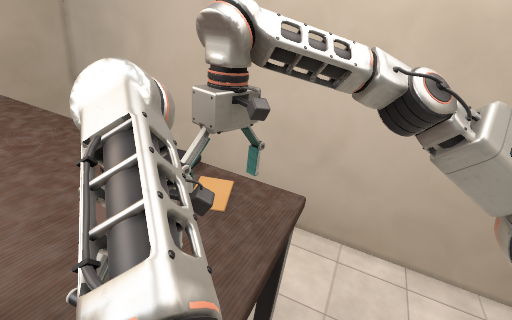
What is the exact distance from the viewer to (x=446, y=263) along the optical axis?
1.700 meters

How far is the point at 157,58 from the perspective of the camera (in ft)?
6.498

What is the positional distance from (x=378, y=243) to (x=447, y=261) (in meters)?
0.378

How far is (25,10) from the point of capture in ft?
6.339

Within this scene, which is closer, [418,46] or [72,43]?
[418,46]

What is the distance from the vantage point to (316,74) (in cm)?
46.2

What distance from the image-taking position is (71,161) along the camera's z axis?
1.008 metres

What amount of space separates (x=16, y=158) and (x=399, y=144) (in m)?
1.693

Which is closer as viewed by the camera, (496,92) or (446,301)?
(496,92)

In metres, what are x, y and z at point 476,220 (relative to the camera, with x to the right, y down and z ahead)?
(1.182, 0.324, 1.552)

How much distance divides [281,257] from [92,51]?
211.0 cm

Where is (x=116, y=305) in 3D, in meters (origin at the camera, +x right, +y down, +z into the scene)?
(-0.070, 0.073, 0.145)

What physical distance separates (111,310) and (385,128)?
163.6cm

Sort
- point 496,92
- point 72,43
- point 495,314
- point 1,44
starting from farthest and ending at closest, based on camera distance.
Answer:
point 72,43
point 1,44
point 495,314
point 496,92

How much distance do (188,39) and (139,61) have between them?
45.4cm

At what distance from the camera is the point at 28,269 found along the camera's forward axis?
0.604m

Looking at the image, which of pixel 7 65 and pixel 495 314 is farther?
pixel 7 65

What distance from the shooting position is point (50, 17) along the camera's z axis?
2.084 metres

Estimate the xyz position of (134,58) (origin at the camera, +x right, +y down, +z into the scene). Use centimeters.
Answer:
(-86.3, -72.1, 205.7)

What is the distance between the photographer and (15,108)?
4.477ft

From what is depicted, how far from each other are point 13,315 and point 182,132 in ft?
5.521

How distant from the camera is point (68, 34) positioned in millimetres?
2221

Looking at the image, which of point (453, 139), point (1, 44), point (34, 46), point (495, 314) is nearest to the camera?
point (453, 139)
